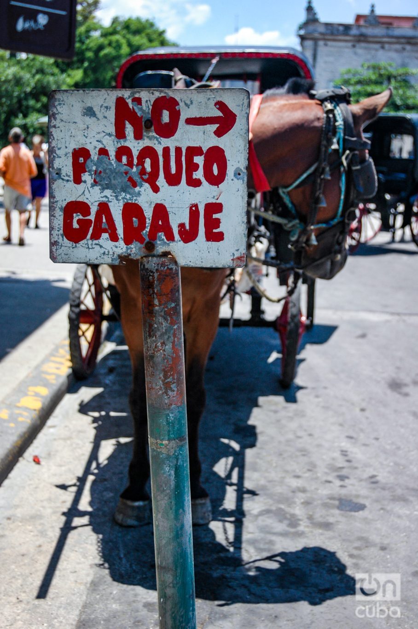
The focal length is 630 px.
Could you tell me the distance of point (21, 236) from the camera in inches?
416

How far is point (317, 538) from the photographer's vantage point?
326cm

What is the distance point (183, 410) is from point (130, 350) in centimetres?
151

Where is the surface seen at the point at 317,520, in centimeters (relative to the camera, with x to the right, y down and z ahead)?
(59, 112, 343)

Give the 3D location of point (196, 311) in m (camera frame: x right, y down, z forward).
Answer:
(-0.06, -0.02, 3.31)

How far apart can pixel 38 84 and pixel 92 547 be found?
21.8 meters

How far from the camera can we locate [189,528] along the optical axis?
1.97 metres

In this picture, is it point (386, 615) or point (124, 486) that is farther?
point (124, 486)

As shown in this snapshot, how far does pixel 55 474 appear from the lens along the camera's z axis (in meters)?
3.83

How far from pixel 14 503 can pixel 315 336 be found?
412 cm

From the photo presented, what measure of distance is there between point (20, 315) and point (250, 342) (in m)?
2.46

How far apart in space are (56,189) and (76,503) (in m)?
2.22

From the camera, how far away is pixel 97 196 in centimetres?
183

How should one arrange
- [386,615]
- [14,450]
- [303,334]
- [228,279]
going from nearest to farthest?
[386,615] < [14,450] < [228,279] < [303,334]

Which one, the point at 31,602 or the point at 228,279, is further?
the point at 228,279

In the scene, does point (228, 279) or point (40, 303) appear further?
point (40, 303)

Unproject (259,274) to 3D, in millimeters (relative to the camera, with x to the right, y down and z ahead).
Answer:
(435, -348, 5430)

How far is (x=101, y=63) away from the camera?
3269 centimetres

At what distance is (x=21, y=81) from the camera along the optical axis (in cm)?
2117

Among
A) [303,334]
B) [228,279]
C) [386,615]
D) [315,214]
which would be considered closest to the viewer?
[386,615]

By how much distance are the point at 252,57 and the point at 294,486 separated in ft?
11.0

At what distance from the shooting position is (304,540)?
3242mm

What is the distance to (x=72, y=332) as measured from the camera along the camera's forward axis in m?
4.92
